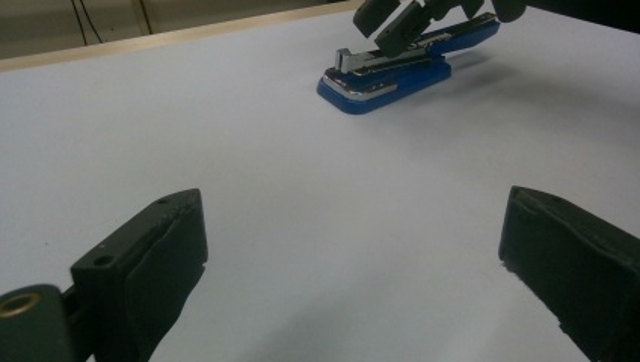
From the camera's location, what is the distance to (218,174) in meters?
0.21

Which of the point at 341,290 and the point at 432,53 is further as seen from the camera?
the point at 432,53

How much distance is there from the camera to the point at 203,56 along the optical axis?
1.087 ft

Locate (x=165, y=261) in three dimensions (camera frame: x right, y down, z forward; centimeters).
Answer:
(-3.4, 1.8, 7.1)

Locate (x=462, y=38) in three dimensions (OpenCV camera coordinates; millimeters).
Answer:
(139, -140, 319)

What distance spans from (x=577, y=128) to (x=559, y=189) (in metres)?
0.09

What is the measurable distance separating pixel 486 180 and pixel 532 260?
0.15 m

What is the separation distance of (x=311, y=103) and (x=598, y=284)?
23.5cm

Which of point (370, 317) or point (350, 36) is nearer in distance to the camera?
point (370, 317)

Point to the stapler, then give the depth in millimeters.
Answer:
(393,71), 287 millimeters

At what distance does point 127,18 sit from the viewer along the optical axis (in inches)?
47.66

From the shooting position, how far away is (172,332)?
0.14 m

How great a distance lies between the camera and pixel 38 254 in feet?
0.53

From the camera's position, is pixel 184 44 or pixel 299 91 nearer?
pixel 299 91

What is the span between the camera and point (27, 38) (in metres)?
1.03

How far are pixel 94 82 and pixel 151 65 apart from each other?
51mm

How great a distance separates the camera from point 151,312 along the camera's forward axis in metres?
0.07

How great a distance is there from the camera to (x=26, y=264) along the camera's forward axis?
15.8 cm
